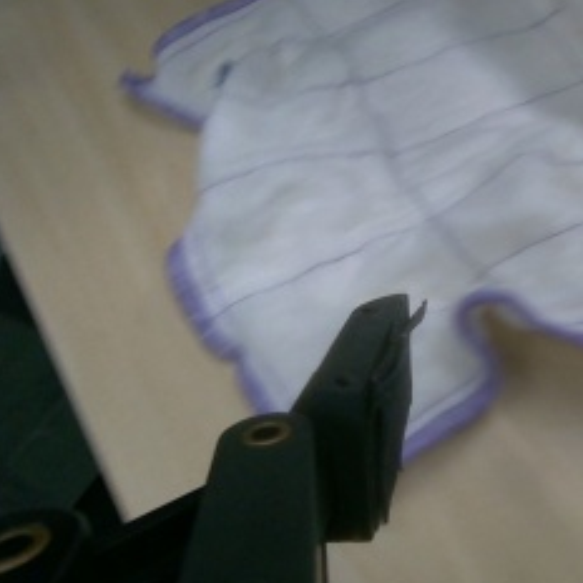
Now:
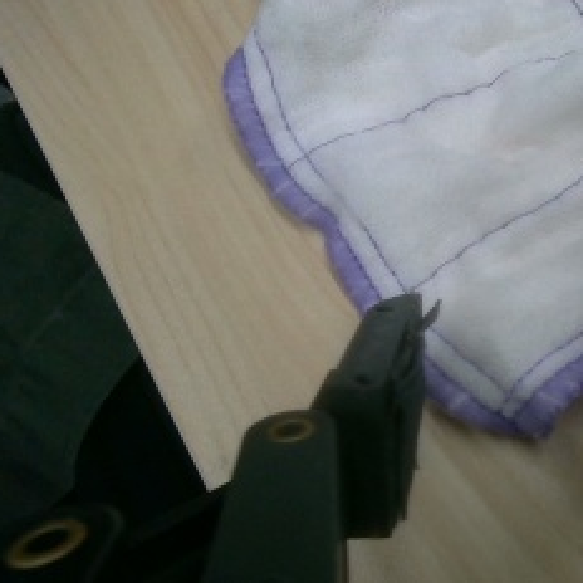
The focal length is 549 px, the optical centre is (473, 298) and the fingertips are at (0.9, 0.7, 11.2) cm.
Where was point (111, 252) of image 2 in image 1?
[83, 384]
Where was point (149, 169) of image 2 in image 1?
[113, 323]
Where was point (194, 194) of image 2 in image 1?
[144, 341]
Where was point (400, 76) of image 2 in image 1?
[293, 250]
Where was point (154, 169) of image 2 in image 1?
[116, 323]
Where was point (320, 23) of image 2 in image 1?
[236, 217]
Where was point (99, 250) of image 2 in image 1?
[75, 384]
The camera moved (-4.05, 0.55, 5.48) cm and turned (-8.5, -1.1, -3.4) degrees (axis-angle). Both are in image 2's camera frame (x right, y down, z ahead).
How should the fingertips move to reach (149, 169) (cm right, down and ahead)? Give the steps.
In image 1: (113, 323)
Lens distortion: small
With the camera's turn undone = (113, 323) rotated by (8.5, 1.1, 3.4) degrees = (127, 221)
Parallax in y = 221 - 169 = 52 px
Pixels from centre = 221 - 298 = -77 px
Depth = (focal length * move down - pixels from centre * move ahead) / parallax = (549 * 0.55 - (-77) * 5.48) / 52 = (301.95 - (-421.96)) / 52 = 723.91 / 52 = 13.9 cm
Right of the camera = (x - centre x) * depth / focal length = (149 - 473) * 13.9 / 549 = -8.2 cm
Down from the camera = (y - centre y) * depth / focal length = (169 - 298) * 13.9 / 549 = -3.3 cm
Offset = (right, down, depth) - fingertips = (-8.2, -3.3, 13.9) - (0.9, 0.7, 11.2) = (-9.1, -4.0, 2.7) cm
Would closing now pinch that exact spot? no
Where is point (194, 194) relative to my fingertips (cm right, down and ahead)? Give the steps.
In image 1: (144, 341)
Lens distortion: small
With the camera's turn undone = (144, 341) rotated by (8.5, 1.1, 3.4) degrees = (158, 240)
Parallax in y = 240 - 194 = 46 px
Pixels from centre = 240 - 298 = -58 px
Depth = (focal length * move down - pixels from centre * move ahead) / parallax = (549 * 0.55 - (-58) * 5.48) / 46 = (301.95 - (-317.84)) / 46 = 619.79 / 46 = 13.5 cm
Right of the camera = (x - centre x) * depth / focal length = (194 - 473) * 13.5 / 549 = -6.9 cm
Down from the camera = (y - centre y) * depth / focal length = (194 - 298) * 13.5 / 549 = -2.6 cm
Offset = (right, down, depth) - fingertips = (-6.9, -2.6, 13.5) - (0.9, 0.7, 11.2) = (-7.8, -3.3, 2.3) cm
Would closing now pinch that exact spot? no
